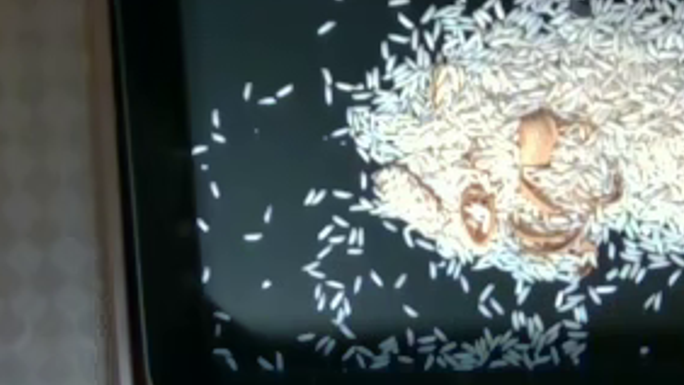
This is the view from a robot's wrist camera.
What's the depth of pixel <83, 277> in this frame? I need it in mm. -> 281
Tell me the distance from the viewpoint to pixel <285, 192>. I need it in mm. -> 276
Camera distance of pixel <173, 141>? I need it in mm. -> 269
If you measured straight from pixel <3, 269> to pixel <607, 260> with a ruler, what would you get? I need it in mm. -> 215
How far off is pixel <607, 260> from whoever took this picture? I need it in mm. -> 273
From this vantage point, how far off is pixel <47, 306>? I need it in mm. -> 283
